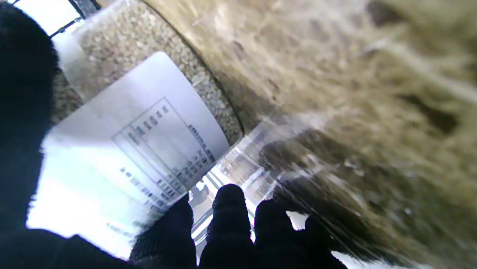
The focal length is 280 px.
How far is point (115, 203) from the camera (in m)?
0.082
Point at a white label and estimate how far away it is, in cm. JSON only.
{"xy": [132, 150], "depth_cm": 8.0}
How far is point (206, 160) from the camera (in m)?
0.096
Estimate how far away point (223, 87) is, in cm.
9.4
